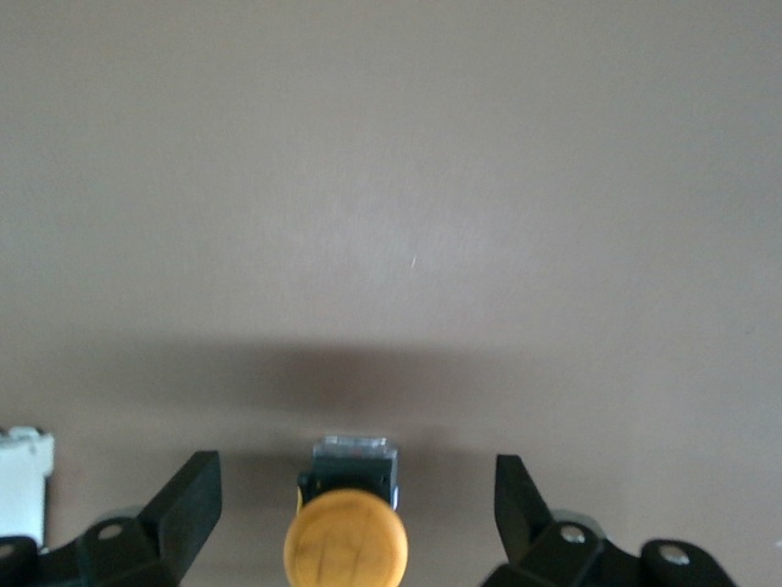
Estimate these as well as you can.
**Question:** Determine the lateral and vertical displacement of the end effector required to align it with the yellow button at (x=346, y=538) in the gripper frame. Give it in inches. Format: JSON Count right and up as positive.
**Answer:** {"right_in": -0.2, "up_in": -0.6}

